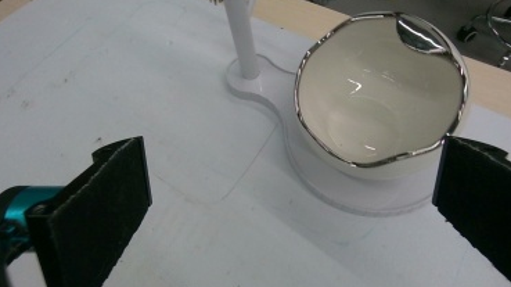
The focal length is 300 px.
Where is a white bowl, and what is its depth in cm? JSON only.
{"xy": [382, 89], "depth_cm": 28.7}
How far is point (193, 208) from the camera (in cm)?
29.1
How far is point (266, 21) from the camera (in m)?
0.40
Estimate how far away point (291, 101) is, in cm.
32.1
